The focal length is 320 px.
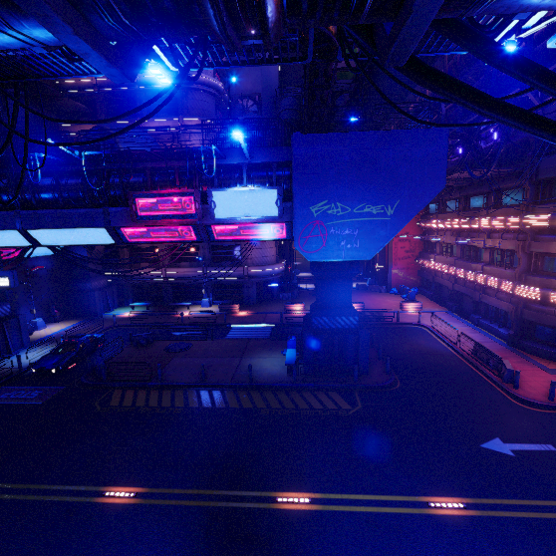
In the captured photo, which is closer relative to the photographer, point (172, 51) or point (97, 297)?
point (172, 51)

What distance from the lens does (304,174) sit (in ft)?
51.7

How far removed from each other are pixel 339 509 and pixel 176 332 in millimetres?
22339

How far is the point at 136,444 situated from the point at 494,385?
19307 mm

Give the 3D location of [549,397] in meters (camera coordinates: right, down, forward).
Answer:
(13.90, 6.11, 16.11)

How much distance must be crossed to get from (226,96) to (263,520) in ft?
150

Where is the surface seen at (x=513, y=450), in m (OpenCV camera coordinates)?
(9.68, 7.12, 12.88)

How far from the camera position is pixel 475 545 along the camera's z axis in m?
9.09

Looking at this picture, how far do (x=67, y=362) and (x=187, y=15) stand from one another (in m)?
24.6

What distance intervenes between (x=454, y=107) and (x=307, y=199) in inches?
457

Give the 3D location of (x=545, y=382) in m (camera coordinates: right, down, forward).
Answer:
(15.28, 5.97, 17.99)

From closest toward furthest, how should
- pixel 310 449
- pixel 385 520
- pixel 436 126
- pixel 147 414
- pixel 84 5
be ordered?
1. pixel 84 5
2. pixel 436 126
3. pixel 385 520
4. pixel 310 449
5. pixel 147 414

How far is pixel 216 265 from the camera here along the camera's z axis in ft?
126

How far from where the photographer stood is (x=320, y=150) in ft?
50.9

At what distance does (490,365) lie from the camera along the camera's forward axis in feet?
65.2

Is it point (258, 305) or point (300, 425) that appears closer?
point (300, 425)

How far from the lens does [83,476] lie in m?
12.2

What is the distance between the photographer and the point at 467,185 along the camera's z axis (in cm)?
2925

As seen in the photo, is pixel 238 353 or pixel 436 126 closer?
pixel 436 126

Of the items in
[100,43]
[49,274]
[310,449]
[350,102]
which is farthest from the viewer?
[49,274]

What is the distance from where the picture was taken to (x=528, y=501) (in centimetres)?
1049

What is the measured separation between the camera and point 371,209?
1577cm

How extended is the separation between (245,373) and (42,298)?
25.3 meters
